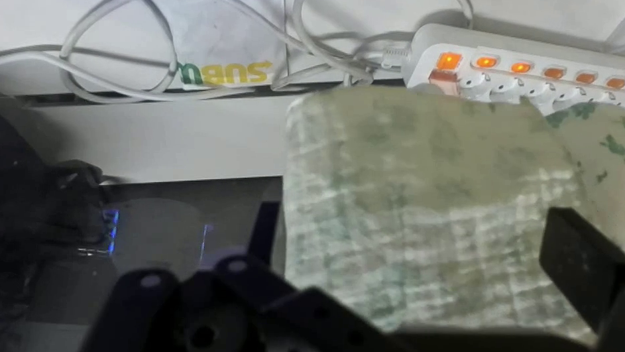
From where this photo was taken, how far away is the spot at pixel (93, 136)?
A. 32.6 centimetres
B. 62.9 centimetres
B. 62.9 centimetres

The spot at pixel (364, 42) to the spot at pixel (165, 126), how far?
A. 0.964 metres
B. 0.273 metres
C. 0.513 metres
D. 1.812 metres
B. 0.273 metres

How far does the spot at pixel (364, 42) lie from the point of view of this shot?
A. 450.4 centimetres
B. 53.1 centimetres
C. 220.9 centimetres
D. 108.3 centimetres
B. 53.1 centimetres

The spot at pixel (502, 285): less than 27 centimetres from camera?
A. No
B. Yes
B. Yes

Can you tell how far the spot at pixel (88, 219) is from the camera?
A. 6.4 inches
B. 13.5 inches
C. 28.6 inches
C. 28.6 inches

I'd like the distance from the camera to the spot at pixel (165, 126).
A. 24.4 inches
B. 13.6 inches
A. 24.4 inches

